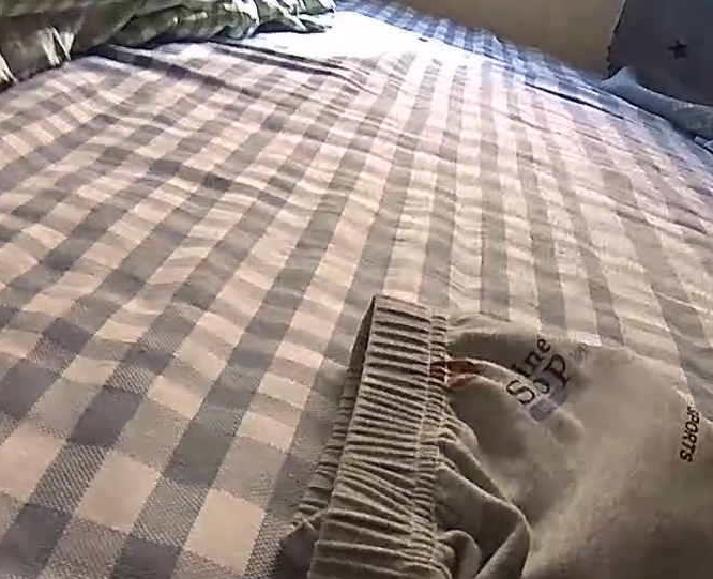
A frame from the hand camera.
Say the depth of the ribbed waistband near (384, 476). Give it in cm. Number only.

19.1

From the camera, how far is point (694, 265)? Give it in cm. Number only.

52.1

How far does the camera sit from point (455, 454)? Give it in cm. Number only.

20.5

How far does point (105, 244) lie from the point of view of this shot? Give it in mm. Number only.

317

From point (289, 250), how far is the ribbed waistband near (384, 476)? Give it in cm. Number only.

18.3

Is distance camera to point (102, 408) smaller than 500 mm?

Yes.

